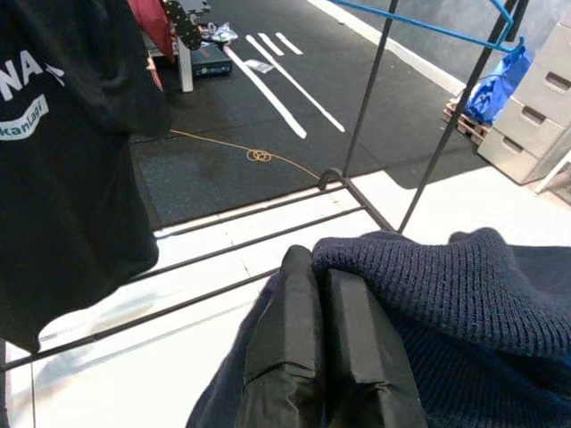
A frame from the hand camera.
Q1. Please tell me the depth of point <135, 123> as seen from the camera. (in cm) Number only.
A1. 50.6

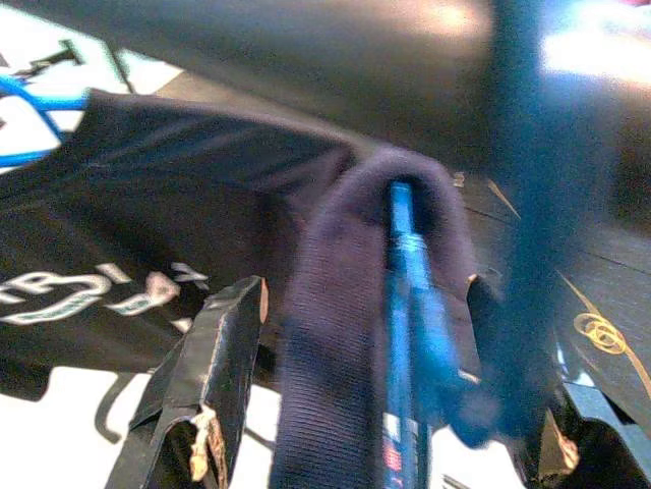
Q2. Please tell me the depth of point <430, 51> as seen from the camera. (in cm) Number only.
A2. 7.3

